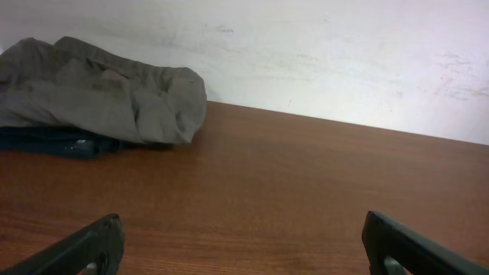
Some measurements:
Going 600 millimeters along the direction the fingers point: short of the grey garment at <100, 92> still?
no

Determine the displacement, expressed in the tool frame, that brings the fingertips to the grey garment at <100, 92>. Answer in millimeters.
216 left, then 28 down, then 287 forward

